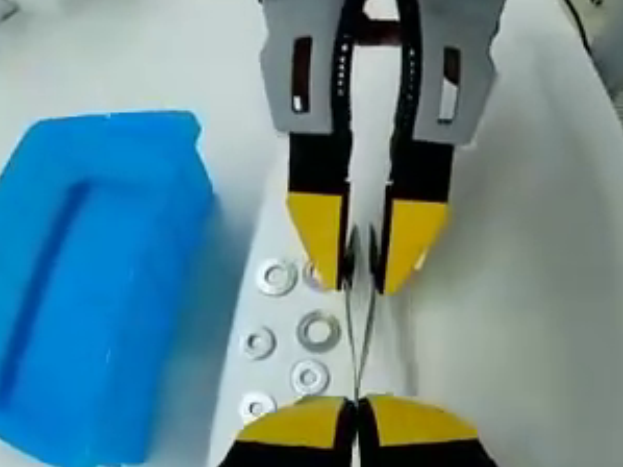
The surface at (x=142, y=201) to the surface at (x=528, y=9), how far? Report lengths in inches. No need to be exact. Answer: about 13in
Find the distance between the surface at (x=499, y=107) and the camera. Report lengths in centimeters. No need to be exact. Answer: about 25cm
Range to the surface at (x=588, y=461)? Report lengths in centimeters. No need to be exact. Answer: about 14cm
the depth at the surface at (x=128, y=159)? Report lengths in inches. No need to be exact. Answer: about 9in
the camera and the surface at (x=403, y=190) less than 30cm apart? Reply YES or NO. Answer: YES
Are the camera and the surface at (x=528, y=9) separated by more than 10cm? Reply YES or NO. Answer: YES
